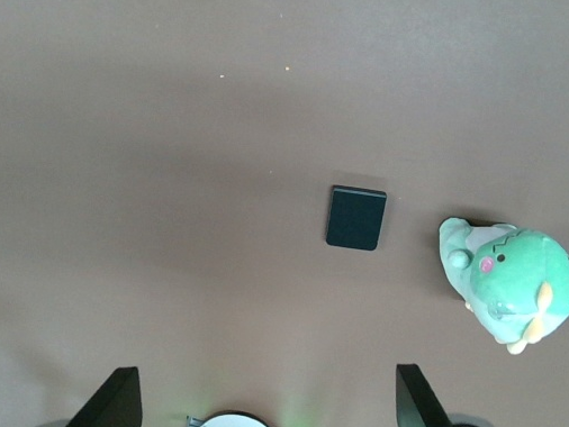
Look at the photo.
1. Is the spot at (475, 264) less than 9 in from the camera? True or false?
false
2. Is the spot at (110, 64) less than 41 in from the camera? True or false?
true
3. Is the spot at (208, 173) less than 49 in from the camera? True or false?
true
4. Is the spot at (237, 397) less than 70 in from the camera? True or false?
true
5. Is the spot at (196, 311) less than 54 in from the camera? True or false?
true
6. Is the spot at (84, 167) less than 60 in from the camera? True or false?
true
